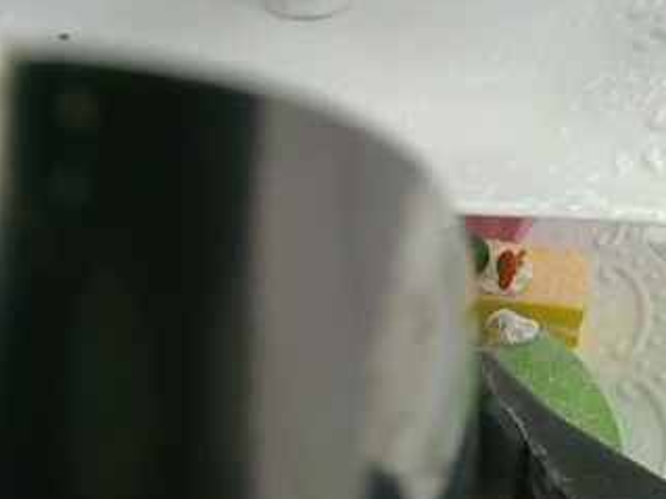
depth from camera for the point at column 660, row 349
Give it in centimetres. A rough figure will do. 30 centimetres
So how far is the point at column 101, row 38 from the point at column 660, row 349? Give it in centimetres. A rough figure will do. 22 centimetres
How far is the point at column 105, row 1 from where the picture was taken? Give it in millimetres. 223 millimetres
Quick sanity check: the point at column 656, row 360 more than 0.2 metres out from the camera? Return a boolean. true
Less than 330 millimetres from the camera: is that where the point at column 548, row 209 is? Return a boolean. true
